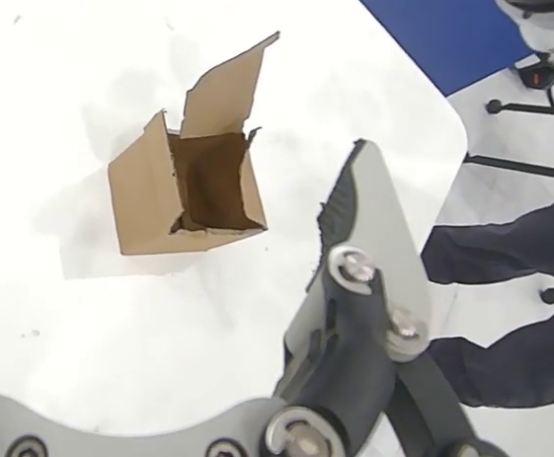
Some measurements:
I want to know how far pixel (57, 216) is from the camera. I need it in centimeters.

34.2 cm

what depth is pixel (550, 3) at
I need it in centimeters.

30.4 cm

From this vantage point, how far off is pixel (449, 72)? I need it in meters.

1.454 m

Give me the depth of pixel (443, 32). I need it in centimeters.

138.9 cm

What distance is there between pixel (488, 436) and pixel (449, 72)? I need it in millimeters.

1040 mm

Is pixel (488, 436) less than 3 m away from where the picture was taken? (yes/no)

yes

